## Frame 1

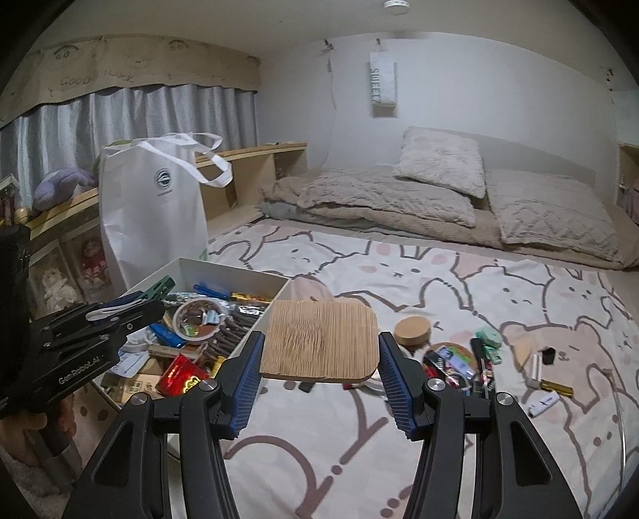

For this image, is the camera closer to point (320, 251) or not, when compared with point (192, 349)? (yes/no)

No.

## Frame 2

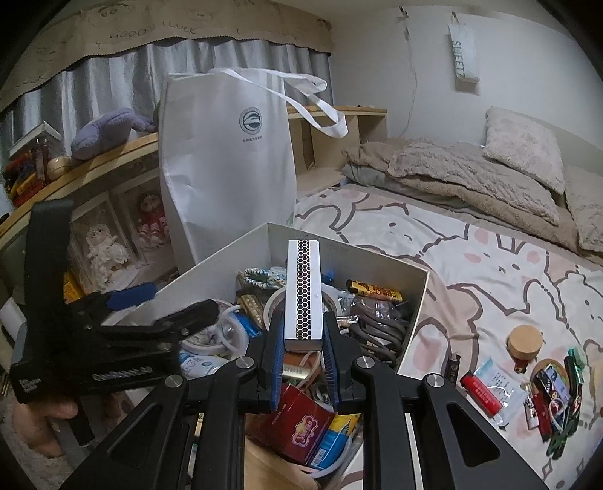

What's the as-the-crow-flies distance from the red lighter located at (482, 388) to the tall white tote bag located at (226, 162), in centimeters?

Straight-line distance, the red lighter located at (482, 388) to the tall white tote bag located at (226, 162): 48.1 cm.

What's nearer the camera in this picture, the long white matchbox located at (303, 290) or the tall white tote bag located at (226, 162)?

Of the tall white tote bag located at (226, 162) and the long white matchbox located at (303, 290), the one nearer the lens is the long white matchbox.

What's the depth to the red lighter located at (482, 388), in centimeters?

The z-distance from the camera to the red lighter located at (482, 388) is 19.9 cm.

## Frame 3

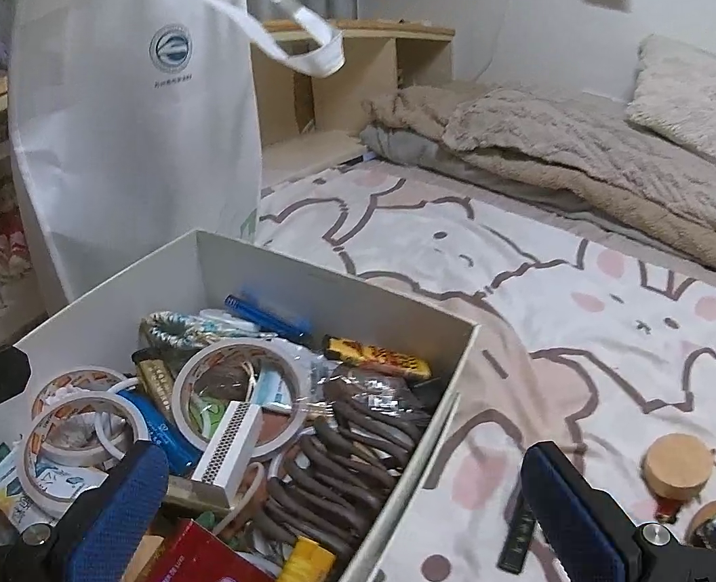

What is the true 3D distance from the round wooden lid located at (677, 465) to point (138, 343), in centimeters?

The distance separating the round wooden lid located at (677, 465) and point (138, 343) is roughly 48.3 cm.

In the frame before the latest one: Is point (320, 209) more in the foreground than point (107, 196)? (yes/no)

No.

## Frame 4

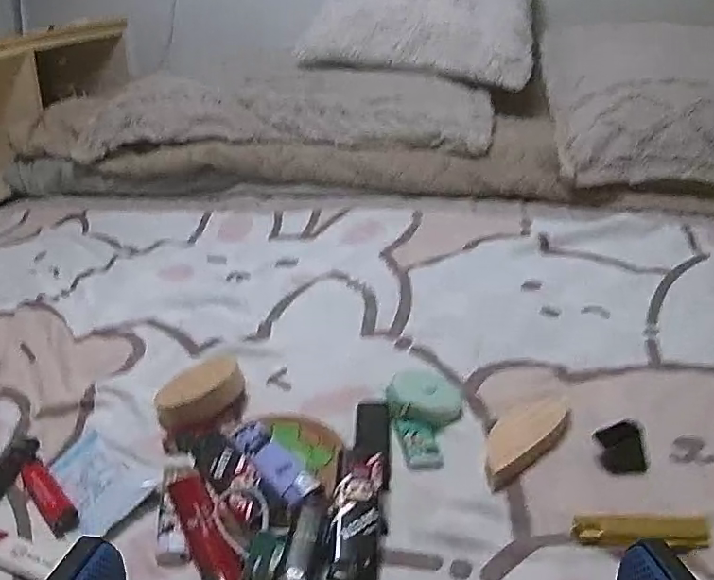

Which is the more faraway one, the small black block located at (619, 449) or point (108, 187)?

Of the small black block located at (619, 449) and point (108, 187), the more remote from the camera is point (108, 187).

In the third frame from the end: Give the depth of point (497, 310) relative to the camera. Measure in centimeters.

From the look of it, point (497, 310) is 31.1 cm from the camera.

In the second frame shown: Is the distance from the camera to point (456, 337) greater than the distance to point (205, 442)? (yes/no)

Yes.

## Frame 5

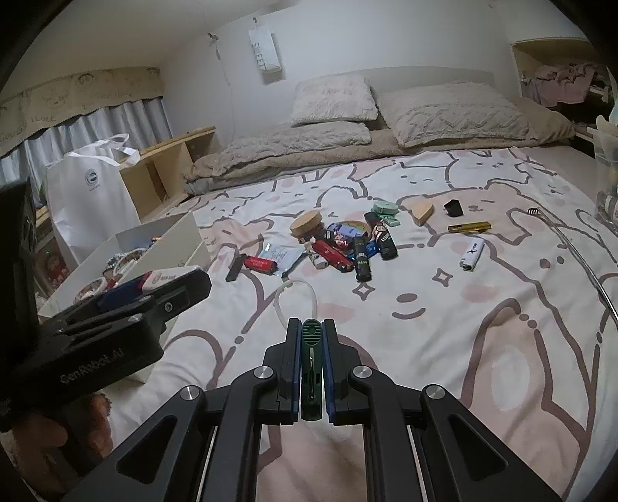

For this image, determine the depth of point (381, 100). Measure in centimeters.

From where the picture was taken, point (381, 100) is about 91.3 cm away.

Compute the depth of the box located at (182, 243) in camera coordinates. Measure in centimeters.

The range from the camera to the box located at (182, 243) is 38.5 cm.

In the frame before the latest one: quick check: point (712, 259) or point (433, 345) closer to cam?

Of point (712, 259) and point (433, 345), the one in front from the camera's view is point (433, 345).

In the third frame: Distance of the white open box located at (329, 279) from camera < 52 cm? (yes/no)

Yes.

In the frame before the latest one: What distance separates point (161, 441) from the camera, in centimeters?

Along the camera's viewing axis, point (161, 441) is 37.6 cm out.

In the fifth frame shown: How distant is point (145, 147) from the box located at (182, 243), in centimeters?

The distance separating the box located at (182, 243) and point (145, 147) is roughly 114.6 cm.

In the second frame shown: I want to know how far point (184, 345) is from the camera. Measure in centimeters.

Looking through the camera, point (184, 345) is about 22.7 cm away.

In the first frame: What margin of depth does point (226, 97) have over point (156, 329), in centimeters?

Along the optical axis, point (226, 97) is offset behind point (156, 329) by 66.1 cm.

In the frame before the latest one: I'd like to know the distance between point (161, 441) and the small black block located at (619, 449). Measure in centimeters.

Between point (161, 441) and the small black block located at (619, 449), the distance is 29.9 cm.

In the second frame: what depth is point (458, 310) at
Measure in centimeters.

The picture puts point (458, 310) at a depth of 33.5 cm.

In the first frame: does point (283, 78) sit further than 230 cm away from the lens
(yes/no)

No.

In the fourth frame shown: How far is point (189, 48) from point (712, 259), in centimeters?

Taking depth into account, point (189, 48) and point (712, 259) are 117.9 cm apart.

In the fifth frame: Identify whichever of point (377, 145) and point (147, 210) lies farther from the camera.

Depth comparison of point (377, 145) and point (147, 210): the farther is point (147, 210).

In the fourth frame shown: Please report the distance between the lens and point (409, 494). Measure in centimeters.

From the lens, point (409, 494) is about 31.6 cm away.

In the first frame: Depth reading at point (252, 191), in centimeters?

From the lens, point (252, 191) is about 111.7 cm away.

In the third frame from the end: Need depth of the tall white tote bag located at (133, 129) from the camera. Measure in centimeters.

The tall white tote bag located at (133, 129) has a depth from the camera of 29.7 cm.

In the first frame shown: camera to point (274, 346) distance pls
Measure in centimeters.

Along the camera's viewing axis, point (274, 346) is 11.0 cm out.

